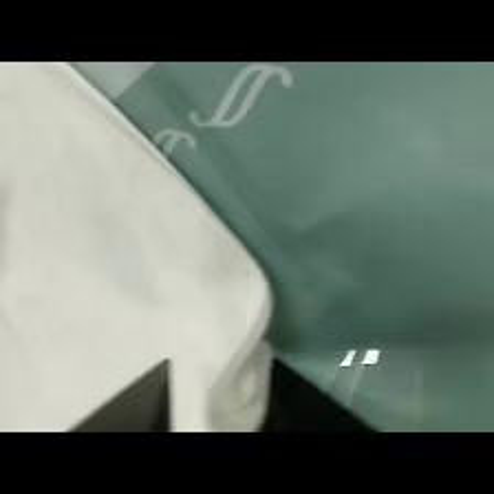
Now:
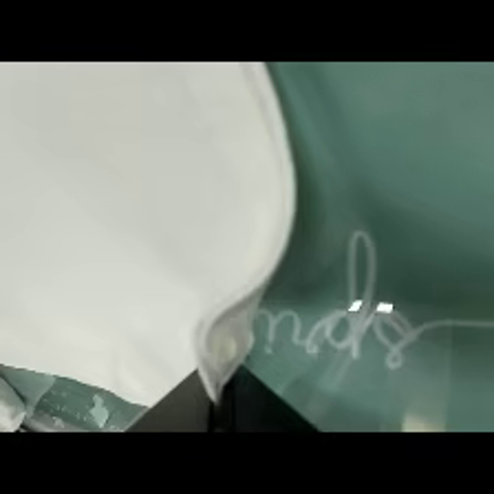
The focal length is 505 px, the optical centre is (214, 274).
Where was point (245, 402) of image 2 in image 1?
on the gripper
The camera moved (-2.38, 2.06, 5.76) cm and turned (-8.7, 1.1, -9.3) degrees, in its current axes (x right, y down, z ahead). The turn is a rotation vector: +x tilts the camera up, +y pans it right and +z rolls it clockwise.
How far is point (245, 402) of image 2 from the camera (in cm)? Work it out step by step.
Same point in image 1: it moves with the camera, so can't triangulate
Depth by eye ~ 15.0 cm
